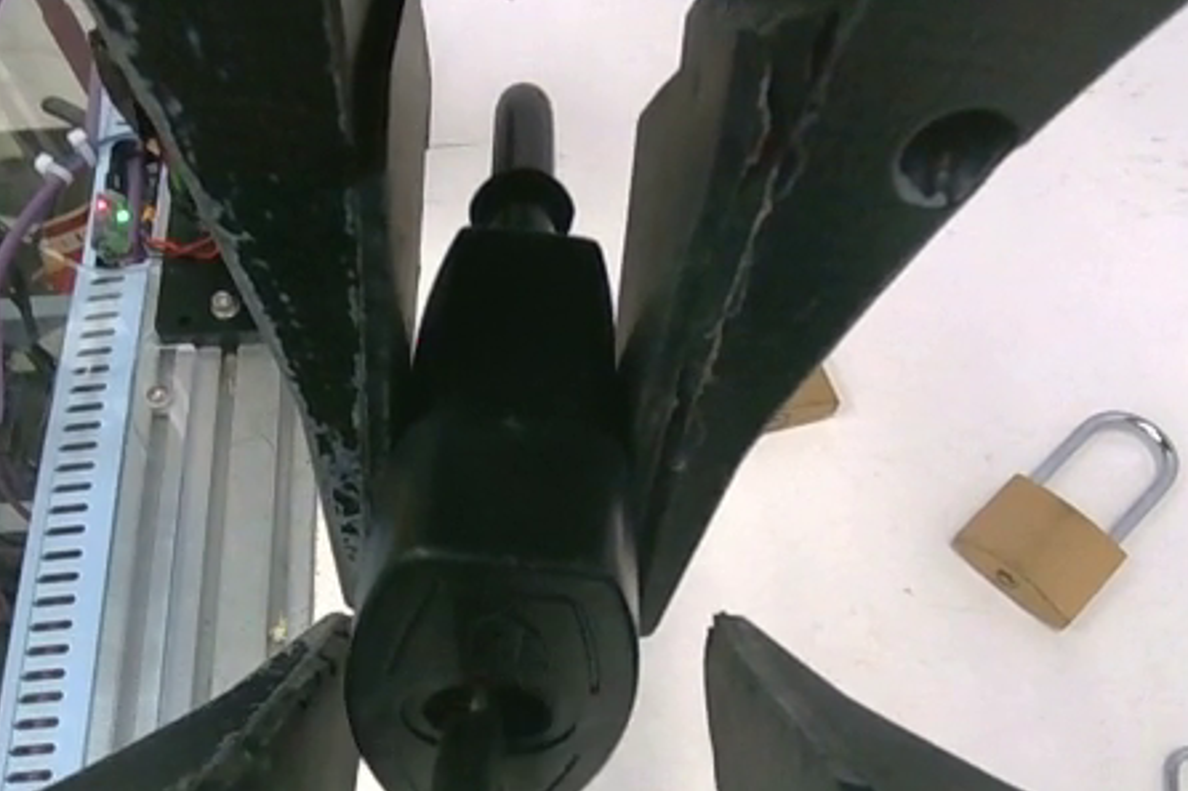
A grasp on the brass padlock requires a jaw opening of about five centimetres.
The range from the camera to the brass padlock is forty-three centimetres.
